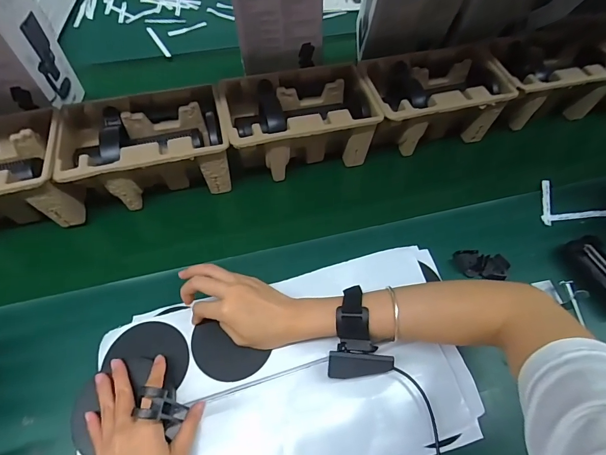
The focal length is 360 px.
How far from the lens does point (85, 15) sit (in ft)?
2.830

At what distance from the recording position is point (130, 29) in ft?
2.728

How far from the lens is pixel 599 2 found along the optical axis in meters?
0.558

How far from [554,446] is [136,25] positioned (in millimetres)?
1023

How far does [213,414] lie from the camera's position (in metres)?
0.386

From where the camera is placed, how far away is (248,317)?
390 millimetres

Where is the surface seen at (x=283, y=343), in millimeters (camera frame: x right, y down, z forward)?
(-22, 131, 404)

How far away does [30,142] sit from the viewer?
0.506 m

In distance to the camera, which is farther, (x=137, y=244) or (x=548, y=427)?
(x=137, y=244)

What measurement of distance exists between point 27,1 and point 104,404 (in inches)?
23.77

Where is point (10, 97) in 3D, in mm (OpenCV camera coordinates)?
(-471, -209, 593)

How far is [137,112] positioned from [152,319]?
305 millimetres

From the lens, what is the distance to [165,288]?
0.486 meters

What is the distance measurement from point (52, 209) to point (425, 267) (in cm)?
52.1

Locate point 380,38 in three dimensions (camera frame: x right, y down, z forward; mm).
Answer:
(144, -348, 654)

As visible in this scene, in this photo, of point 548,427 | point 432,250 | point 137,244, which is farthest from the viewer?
point 137,244

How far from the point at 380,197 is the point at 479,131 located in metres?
0.208

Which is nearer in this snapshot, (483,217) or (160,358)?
(160,358)

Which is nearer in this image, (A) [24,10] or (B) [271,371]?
(B) [271,371]

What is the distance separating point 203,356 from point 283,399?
0.104 meters

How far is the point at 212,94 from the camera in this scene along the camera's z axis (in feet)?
1.821

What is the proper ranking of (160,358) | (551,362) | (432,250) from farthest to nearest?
(432,250), (160,358), (551,362)

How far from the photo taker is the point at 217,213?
628 millimetres
